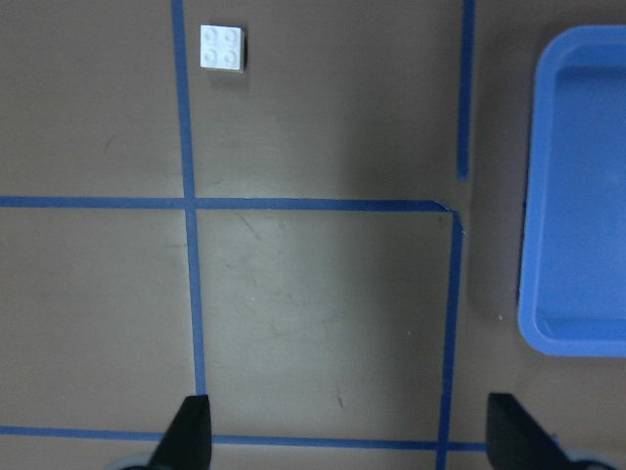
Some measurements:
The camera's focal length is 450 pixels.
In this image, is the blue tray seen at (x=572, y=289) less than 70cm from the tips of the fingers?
Yes
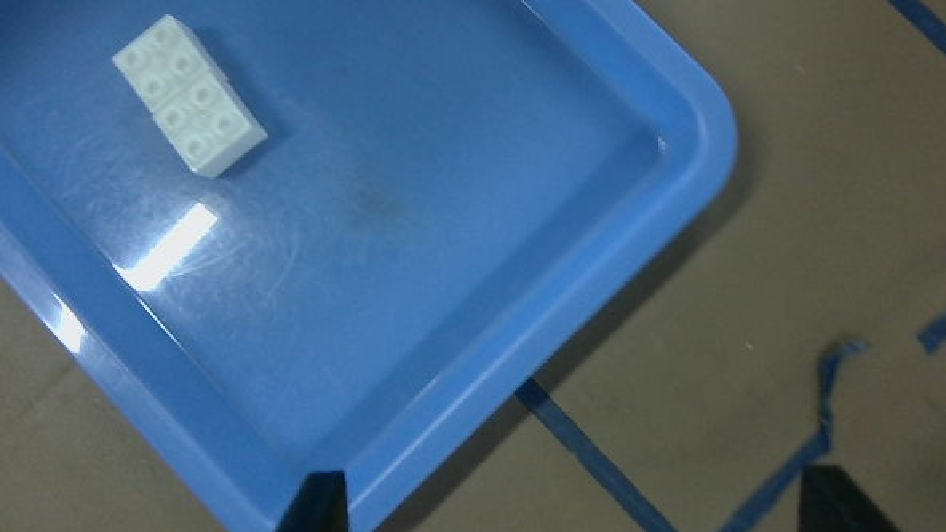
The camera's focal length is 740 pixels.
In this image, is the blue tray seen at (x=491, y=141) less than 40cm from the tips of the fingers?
Yes
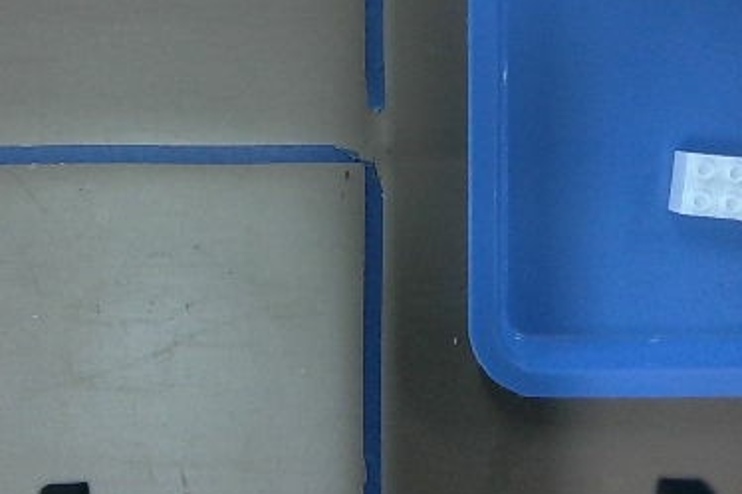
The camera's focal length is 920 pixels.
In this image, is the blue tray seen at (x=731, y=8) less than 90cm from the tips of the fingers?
Yes
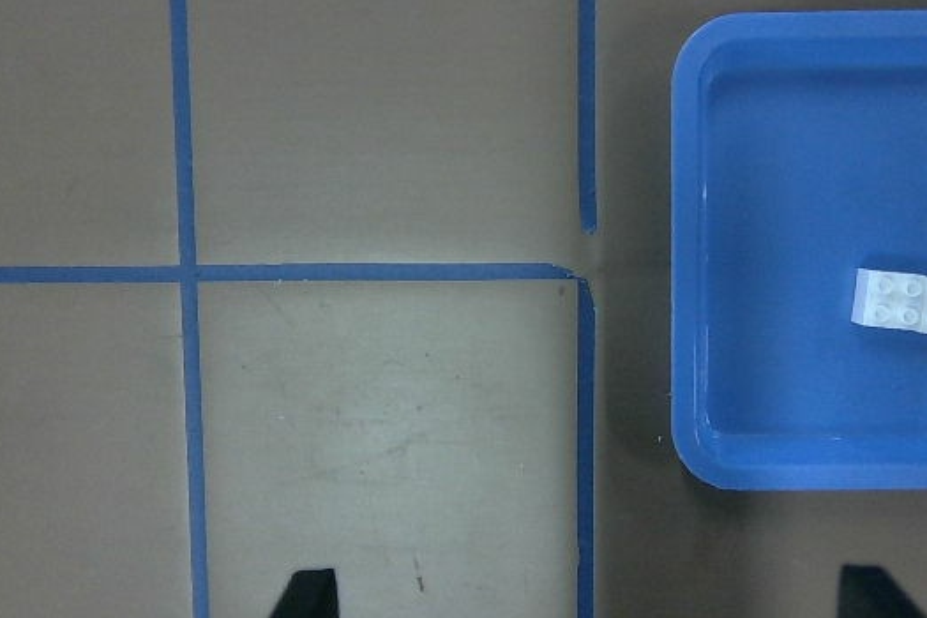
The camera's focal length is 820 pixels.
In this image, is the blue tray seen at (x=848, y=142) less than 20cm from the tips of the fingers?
No
